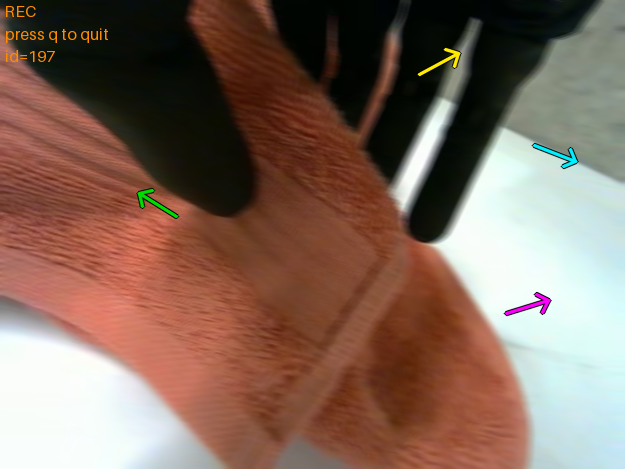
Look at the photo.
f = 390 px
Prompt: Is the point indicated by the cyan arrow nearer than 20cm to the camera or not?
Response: No

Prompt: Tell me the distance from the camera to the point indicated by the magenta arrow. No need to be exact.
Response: It's roughly 23cm from the lens.

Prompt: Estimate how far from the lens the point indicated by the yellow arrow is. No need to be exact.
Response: About 63cm from the camera.

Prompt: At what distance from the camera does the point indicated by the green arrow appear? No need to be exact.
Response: Close to 14cm.

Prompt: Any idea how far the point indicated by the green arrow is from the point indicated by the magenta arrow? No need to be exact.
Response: Around 23cm.

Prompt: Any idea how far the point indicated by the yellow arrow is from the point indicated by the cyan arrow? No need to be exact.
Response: Somewhere around 25cm.

